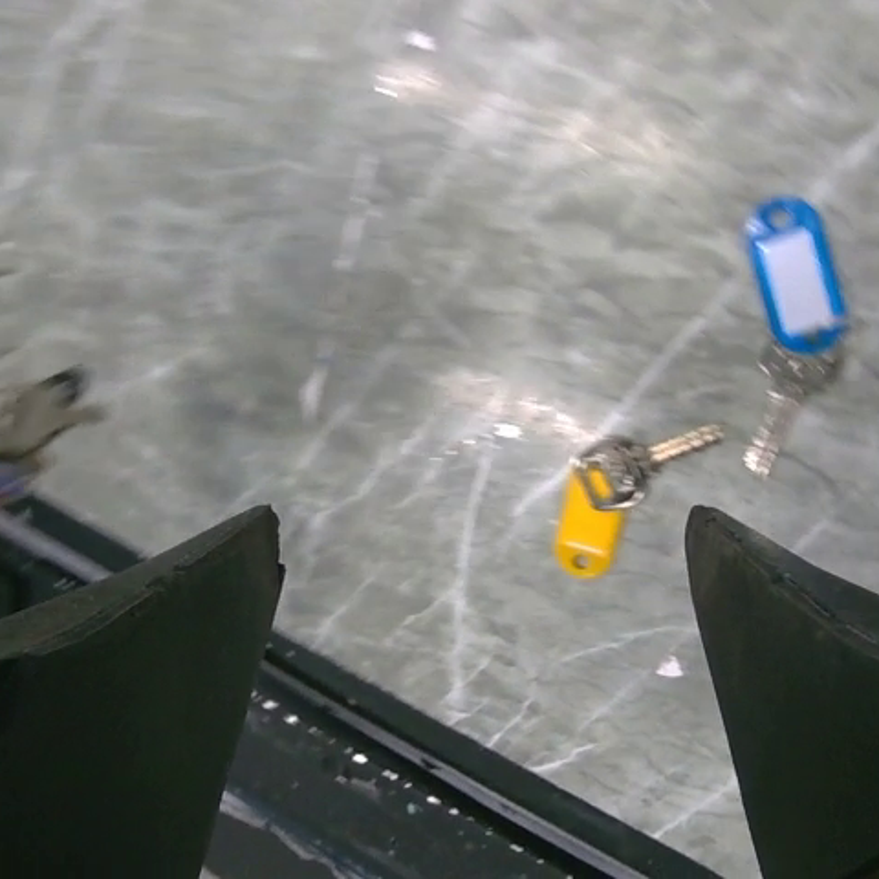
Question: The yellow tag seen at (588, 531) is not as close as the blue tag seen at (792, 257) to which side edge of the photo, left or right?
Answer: right

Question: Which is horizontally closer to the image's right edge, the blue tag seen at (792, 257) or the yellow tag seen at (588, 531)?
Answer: the blue tag

